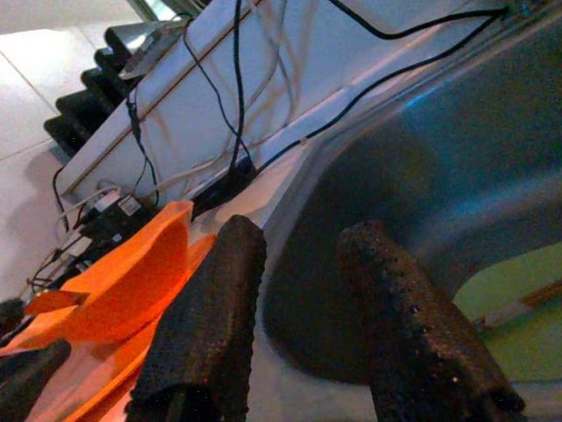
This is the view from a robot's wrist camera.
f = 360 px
Depth estimate for pixel (x=463, y=135), please. In cm, please.
=> Approximately 37.3 cm
For this image, determine the depth of pixel (x=193, y=301). In cm, please.
=> Approximately 6.5 cm
What's the z-distance of pixel (x=13, y=94) from the camera? In cm, please.
=> Approximately 86.2 cm
